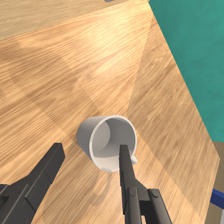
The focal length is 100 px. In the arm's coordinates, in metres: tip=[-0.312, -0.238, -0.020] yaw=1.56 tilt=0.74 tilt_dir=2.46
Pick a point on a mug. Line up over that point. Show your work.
Mug: at (106, 140)
Spot straight below the gripper: (91, 150)
Error right in the image ≈ 0.058 m
Error up in the image ≈ -0.006 m (measured parallel to the ground, though from here the point appears above the landing spot)
Image right, in the arm's axes = (cos(yaw), sin(yaw)) = (cos(1.56), sin(1.56)) = (0.011, 1.000)
Image up, in the arm's axes = (-sin(yaw), cos(yaw)) = (-1.000, 0.011)
Move = error right × image right + error up × image up = 0.058 × (0.011, 1.000) + (-0.006) × (-1.000, 0.011) = (0.007, 0.058) m
Target = tip + move = (-0.312, -0.238) + (0.007, 0.058) = (-0.305, -0.180) m
Distance to move = √(0.007² + 0.058²) = 0.058 m
Lined up already (within 0.02 m)? 0.058 ≥ 0.02, so no
